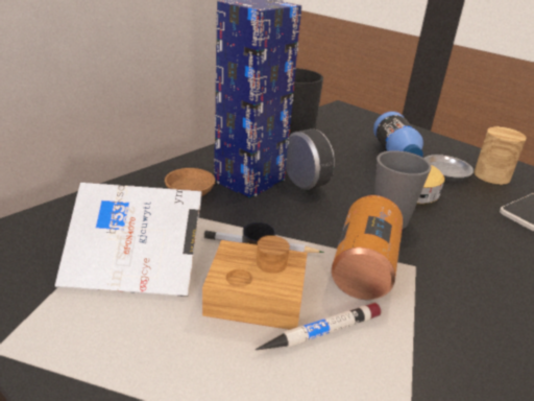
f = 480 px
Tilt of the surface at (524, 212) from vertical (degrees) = 90 degrees
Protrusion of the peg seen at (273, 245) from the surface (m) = 0.023 m
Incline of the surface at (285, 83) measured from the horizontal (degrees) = 90 degrees
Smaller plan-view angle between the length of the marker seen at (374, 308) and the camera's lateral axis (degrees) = 26 degrees
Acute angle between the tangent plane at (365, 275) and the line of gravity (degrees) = 0 degrees
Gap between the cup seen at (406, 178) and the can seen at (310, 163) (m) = 0.065 m
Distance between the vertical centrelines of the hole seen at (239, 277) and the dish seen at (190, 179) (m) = 0.249 m
